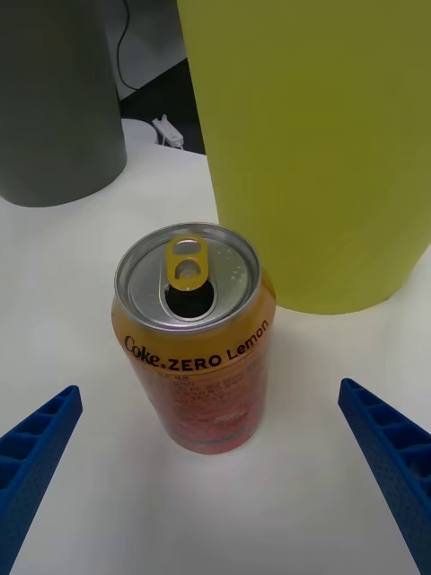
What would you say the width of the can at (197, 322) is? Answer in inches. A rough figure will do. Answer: The can at (197, 322): about 2 inches.
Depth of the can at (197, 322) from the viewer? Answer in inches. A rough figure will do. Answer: 5 inches.
